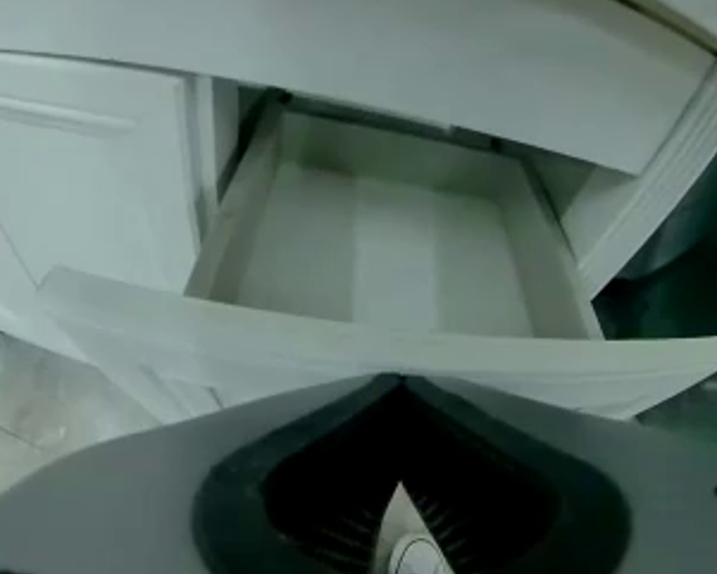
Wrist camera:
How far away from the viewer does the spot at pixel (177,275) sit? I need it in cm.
The camera is 30.6 cm from the spot at pixel (177,275).
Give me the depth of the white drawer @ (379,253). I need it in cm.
Depth: 28.2 cm.
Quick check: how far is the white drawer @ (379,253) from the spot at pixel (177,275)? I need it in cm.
I get 17.9 cm.
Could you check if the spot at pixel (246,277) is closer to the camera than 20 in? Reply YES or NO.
YES.
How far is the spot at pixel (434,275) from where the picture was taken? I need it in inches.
About 11.0 in from the camera.
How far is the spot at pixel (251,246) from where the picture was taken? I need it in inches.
The camera is 10.2 in from the spot at pixel (251,246).
